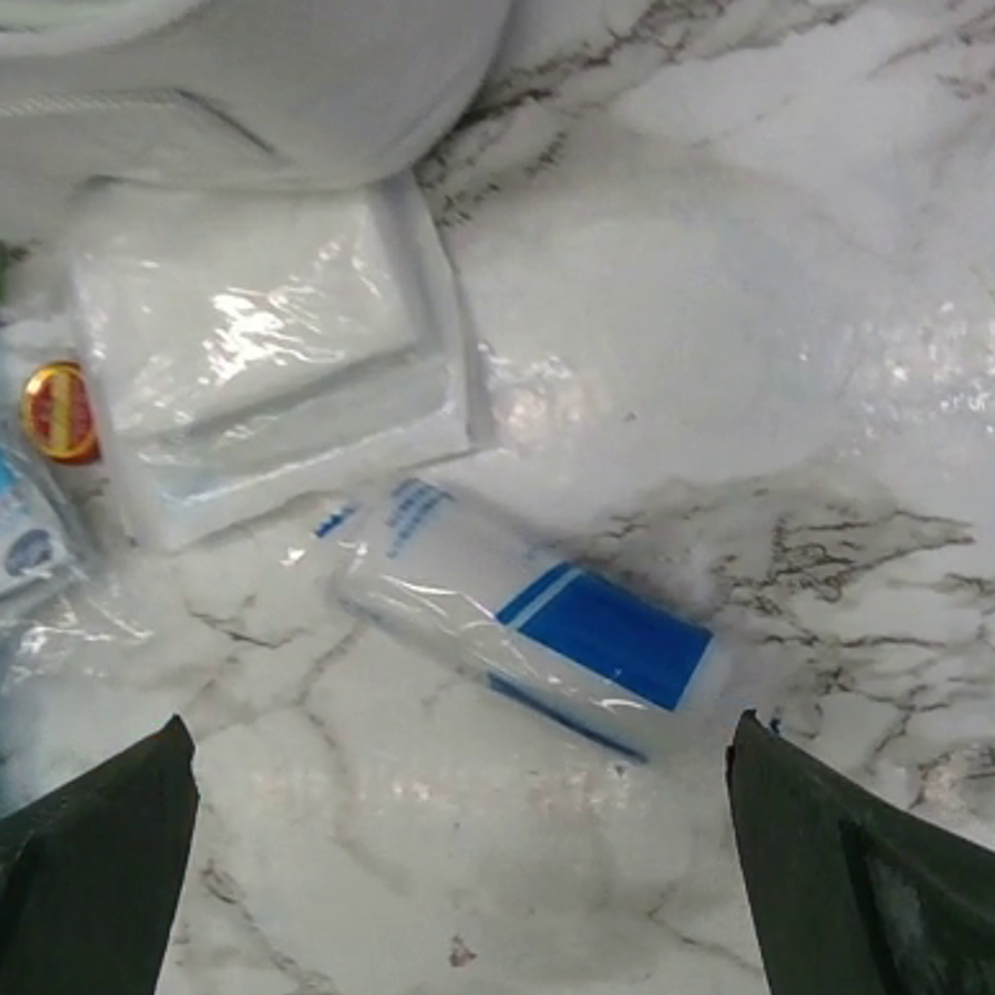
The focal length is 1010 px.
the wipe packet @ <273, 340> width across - 8.9 cm.
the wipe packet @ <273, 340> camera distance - 22.5 cm.
